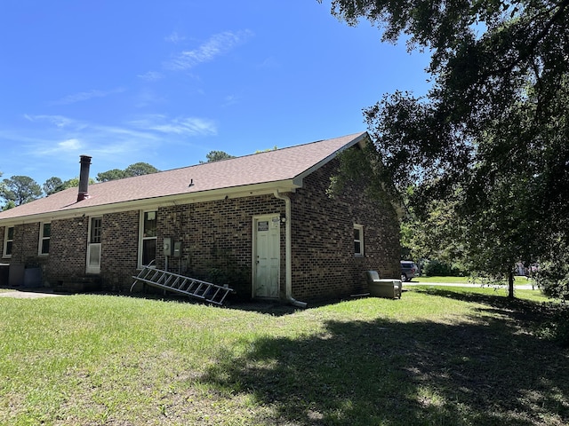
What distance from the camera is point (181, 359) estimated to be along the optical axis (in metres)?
4.93

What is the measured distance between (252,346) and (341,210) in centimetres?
798

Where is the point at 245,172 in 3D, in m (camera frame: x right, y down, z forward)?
(-1.25, -1.31, 12.63)

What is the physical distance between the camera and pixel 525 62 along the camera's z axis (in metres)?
7.18

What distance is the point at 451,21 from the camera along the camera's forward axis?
7.07 m

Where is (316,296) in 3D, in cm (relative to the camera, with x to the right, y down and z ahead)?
(89, 238, 1108)

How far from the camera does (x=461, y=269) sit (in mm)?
16000

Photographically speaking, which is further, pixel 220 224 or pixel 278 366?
pixel 220 224

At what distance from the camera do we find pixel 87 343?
5523 millimetres

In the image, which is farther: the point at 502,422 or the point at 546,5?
the point at 546,5

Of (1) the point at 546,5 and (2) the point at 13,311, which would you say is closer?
(1) the point at 546,5

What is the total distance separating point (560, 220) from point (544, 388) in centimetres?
561

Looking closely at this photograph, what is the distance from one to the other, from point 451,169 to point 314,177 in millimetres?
4096

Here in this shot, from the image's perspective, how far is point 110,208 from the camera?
14.0 metres

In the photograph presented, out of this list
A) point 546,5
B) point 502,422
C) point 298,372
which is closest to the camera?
point 502,422

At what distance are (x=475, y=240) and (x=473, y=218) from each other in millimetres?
3152

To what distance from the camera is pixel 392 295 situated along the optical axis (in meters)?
12.6

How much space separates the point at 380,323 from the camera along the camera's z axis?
26.5 feet

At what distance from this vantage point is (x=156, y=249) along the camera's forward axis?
12781 millimetres

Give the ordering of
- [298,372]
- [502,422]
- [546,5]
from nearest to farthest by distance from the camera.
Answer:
[502,422] → [298,372] → [546,5]

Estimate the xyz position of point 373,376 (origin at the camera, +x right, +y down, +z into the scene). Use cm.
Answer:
(106, 194, 463)

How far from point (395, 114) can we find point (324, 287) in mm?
5638

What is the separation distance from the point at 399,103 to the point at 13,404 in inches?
299
